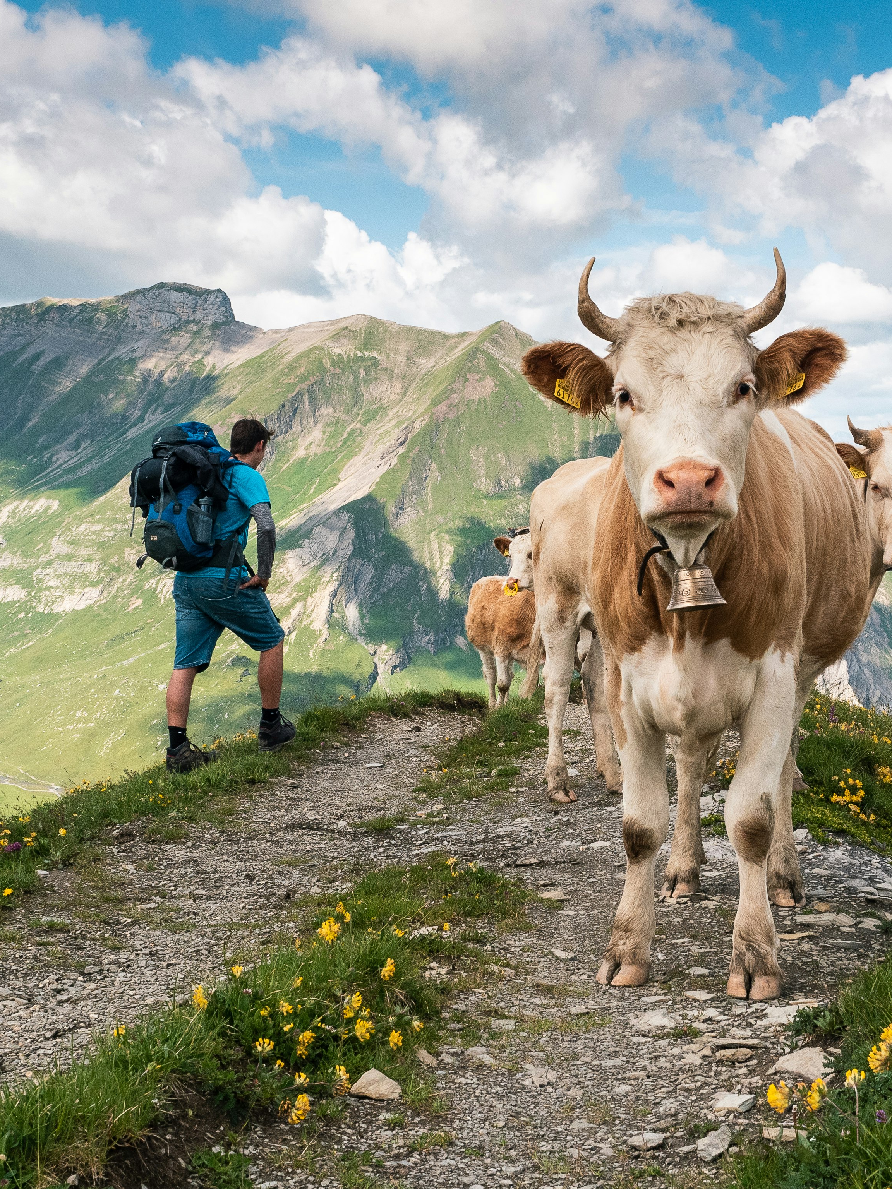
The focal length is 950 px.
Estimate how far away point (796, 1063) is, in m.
5.211
